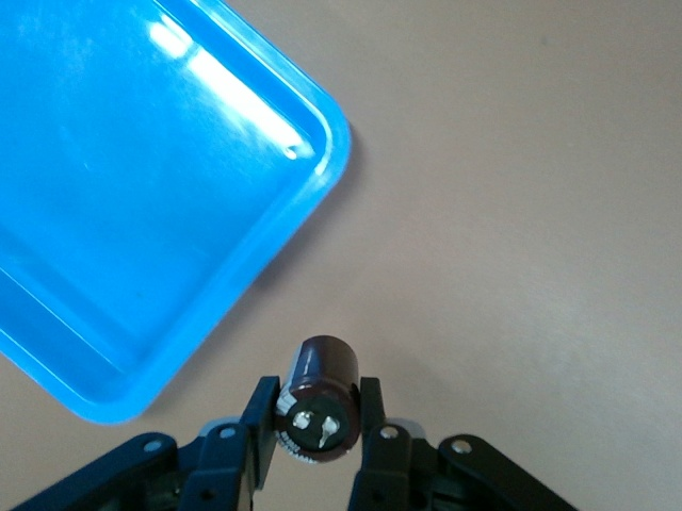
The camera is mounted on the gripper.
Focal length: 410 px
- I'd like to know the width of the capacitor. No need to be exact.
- My estimate is 1 inch.
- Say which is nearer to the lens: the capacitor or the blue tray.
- The nearer one is the capacitor.
